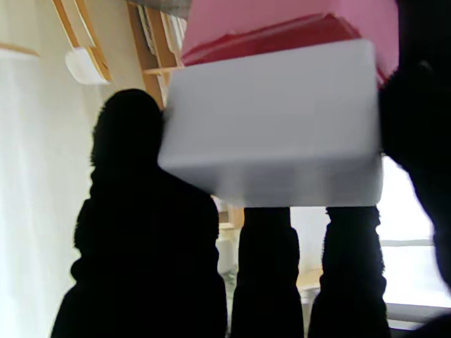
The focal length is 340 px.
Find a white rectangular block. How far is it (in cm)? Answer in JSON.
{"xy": [272, 114], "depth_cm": 7.9}
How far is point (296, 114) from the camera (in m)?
0.077
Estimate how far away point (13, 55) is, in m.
0.355
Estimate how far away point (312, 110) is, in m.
0.076
